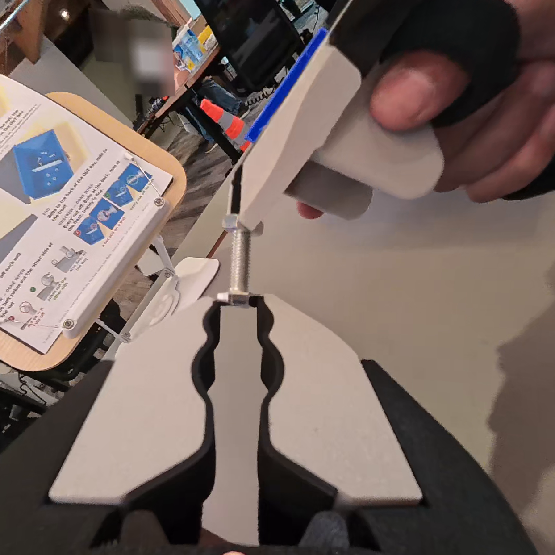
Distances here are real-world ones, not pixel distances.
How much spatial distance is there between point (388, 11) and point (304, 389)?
0.354 feet

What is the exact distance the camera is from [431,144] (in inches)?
5.44

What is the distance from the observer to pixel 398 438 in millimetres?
73

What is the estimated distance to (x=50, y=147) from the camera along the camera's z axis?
0.47 metres

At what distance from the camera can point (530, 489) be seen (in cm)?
17.0

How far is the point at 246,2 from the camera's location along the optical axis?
8.488ft

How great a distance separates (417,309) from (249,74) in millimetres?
2892

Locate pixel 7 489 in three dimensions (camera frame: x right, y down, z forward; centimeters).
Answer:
(-4.8, 3.7, 5.4)

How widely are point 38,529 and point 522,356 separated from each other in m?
0.24

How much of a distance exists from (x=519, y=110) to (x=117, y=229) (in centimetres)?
42.7

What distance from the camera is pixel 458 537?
0.06 meters

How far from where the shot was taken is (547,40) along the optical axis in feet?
0.47

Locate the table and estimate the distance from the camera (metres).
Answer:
(414, 315), 0.275 metres

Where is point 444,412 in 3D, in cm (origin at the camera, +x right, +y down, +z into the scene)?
(9.7, 8.3, 21.6)

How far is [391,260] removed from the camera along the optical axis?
0.33 m
